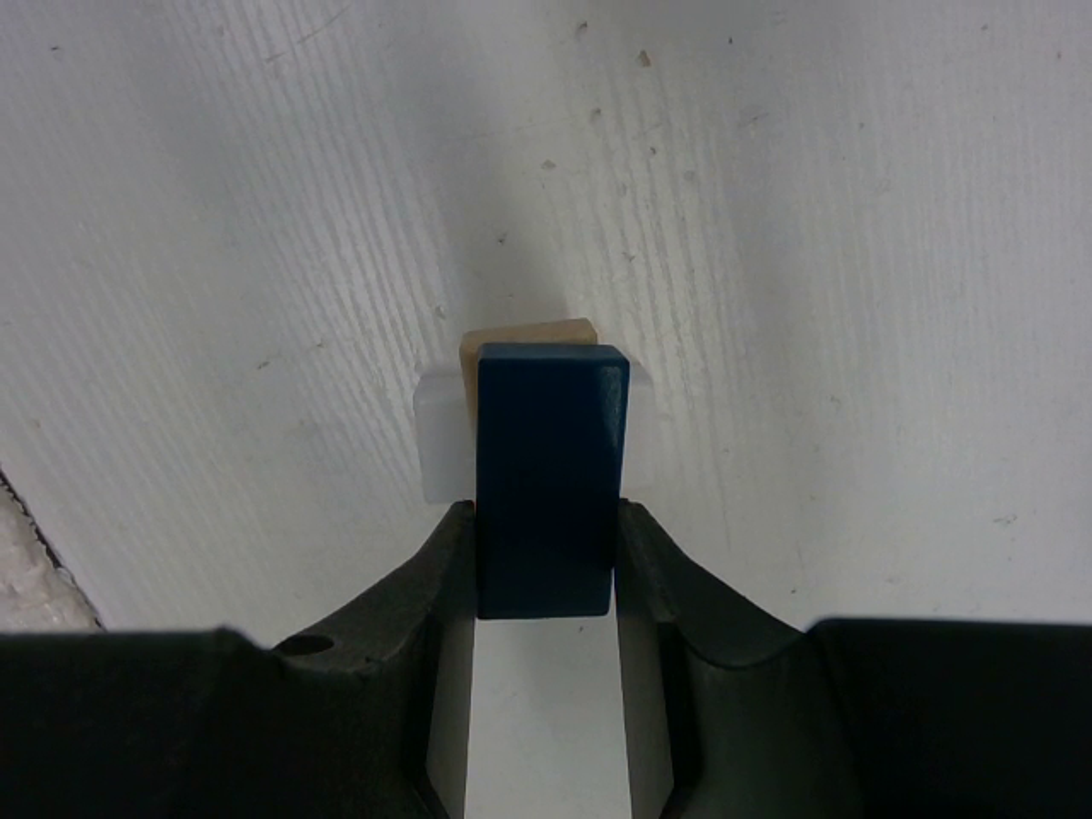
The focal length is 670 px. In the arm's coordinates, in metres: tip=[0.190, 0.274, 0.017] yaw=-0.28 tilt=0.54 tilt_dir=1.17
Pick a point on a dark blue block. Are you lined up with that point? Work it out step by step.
Dark blue block: pixel (548, 453)
Where the gripper would land: (553, 500)
Error right in the image ≈ -0.002 m
Error up in the image ≈ 0.016 m
Image right, in the arm's axes = (cos(yaw), sin(yaw)) = (cos(-0.28), sin(-0.28)) = (0.961, -0.276)
Image up, in the arm's axes = (-sin(yaw), cos(yaw)) = (0.276, 0.961)
Move = error right * image right + error up * image up = -0.002 * (0.961, -0.276) + 0.016 * (0.276, 0.961) = (0.002, 0.016) m
Goal = tip + move = (0.190, 0.274) + (0.002, 0.016) = (0.192, 0.290) m
Distance to move = sqrt(0.002^2 + 0.016^2) = 0.016 m
Lined up (within 0.02 m)? 0.016 < 0.02, so yes
